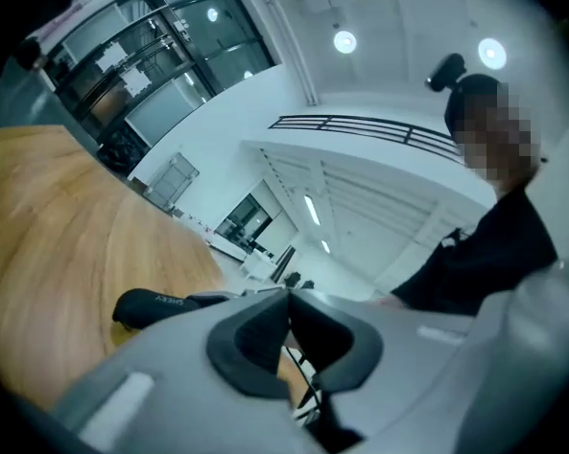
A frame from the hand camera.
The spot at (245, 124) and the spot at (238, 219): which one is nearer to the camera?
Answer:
spot at (245, 124)
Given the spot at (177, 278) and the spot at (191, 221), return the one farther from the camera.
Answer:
spot at (191, 221)
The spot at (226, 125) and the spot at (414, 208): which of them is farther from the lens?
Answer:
spot at (226, 125)
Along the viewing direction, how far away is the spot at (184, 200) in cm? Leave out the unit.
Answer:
265
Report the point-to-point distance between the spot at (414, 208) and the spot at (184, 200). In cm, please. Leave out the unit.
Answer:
395
